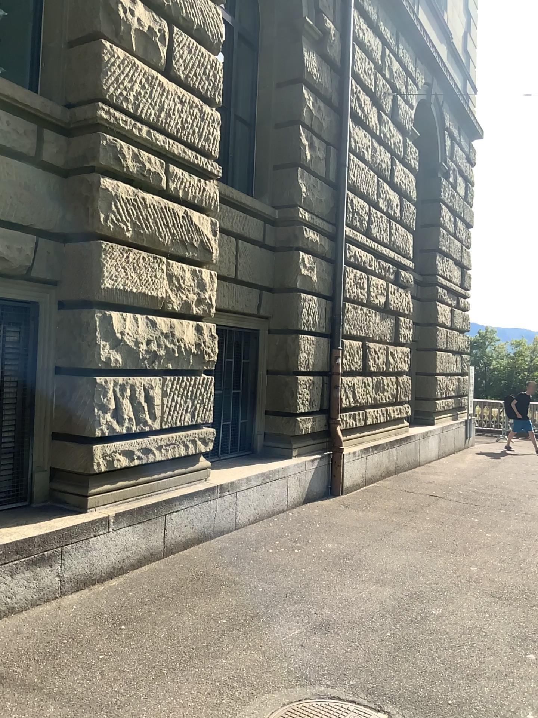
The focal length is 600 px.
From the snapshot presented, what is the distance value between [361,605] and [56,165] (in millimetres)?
3964

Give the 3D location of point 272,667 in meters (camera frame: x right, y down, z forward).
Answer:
(0.02, 1.74, 3.30)

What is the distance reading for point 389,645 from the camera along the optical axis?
367cm

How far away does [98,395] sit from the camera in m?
4.55

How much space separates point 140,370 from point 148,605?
1.82 meters

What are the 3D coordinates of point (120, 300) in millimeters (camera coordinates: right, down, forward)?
(-1151, -398, 4676)

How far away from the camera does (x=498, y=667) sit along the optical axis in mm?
3480

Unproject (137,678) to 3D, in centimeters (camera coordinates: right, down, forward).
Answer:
(-67, 169, 308)

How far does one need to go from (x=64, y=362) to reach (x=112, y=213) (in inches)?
47.2

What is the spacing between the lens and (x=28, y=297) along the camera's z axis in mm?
4363

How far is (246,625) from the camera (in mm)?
3771

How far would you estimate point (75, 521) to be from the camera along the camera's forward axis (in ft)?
13.6

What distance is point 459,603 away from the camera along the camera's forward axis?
4.37 meters

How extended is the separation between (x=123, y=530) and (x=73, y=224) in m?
2.38

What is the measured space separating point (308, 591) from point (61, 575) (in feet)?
5.74

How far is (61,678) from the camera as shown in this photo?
303 cm

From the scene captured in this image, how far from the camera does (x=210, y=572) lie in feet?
15.2
